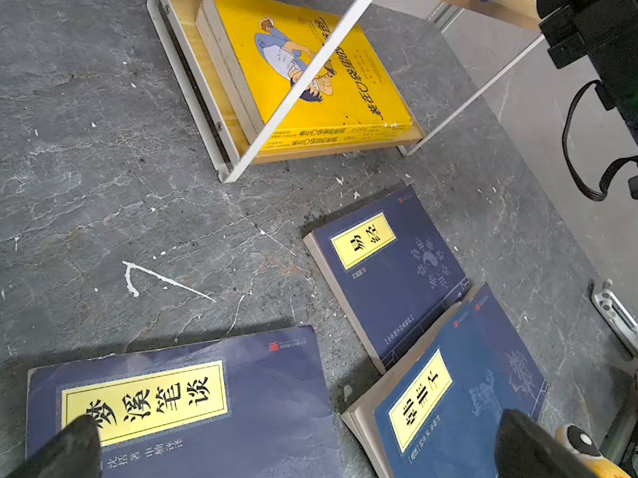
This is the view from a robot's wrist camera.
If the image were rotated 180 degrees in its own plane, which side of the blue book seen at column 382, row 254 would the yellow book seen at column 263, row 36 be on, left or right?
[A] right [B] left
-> A
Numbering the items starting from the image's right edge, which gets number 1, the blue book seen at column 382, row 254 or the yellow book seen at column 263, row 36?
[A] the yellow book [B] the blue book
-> B
